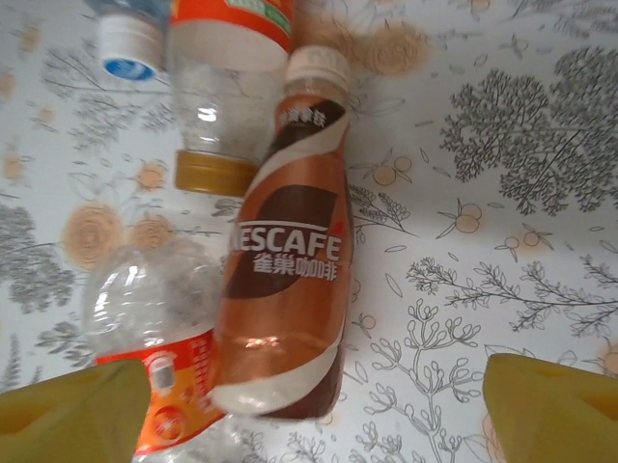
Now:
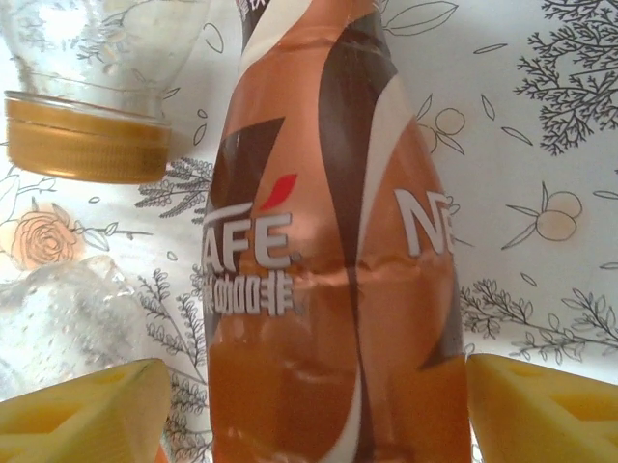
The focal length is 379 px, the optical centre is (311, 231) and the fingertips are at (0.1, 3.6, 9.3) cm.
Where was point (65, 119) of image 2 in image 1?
[208, 161]
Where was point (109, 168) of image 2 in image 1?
[227, 186]
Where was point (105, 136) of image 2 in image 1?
[228, 169]
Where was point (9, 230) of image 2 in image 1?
[129, 232]
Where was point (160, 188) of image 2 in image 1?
[228, 204]
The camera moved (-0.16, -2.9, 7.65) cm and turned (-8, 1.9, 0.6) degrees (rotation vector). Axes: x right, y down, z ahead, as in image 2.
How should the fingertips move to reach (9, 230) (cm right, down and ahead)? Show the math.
Same point in image 1: (129, 232)
Lens distortion: small
Without the rotation = (129, 232) rotated by (8, -1.9, -0.6) degrees = (111, 180)
Disparity in x = 111 - 9 = 102 px
Pixels from centre = 111 - 311 = -200 px
Depth = (focal length * move right - pixels from centre * move ahead) / disparity = (379 * (-0.16) - (-200) * 7.65) / 102 = (-60.64 - (-1530)) / 102 = 1469.36 / 102 = 14.4 cm
Right of the camera: about -11.7 cm
Down from the camera: about 0.0 cm
Offset = (right, down, depth) - fingertips = (-11.7, 0.0, 14.4) - (0.1, 3.6, 9.3) = (-11.8, -3.6, 5.1) cm
Between the fingers? no
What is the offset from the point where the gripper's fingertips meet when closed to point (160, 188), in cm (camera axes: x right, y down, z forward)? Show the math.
Same point in image 1: (228, 204)
Lens distortion: small
Without the rotation = (228, 204) rotated by (8, -1.9, -0.6) degrees = (212, 150)
Disparity in x = 212 - 160 = 52 px
Pixels from centre = 212 - 311 = -99 px
Depth = (focal length * move right - pixels from centre * move ahead) / disparity = (379 * (-0.16) - (-99) * 7.65) / 52 = (-60.64 - (-757.35)) / 52 = 696.71 / 52 = 13.4 cm
Right of the camera = (x - centre x) * depth / focal length = (160 - 311) * 13.4 / 379 = -5.3 cm
Down from the camera = (y - centre y) * depth / focal length = (188 - 231) * 13.4 / 379 = -1.5 cm
Offset = (right, down, depth) - fingertips = (-5.3, -1.5, 13.4) - (0.1, 3.6, 9.3) = (-5.4, -5.1, 4.1) cm
Between the fingers? no
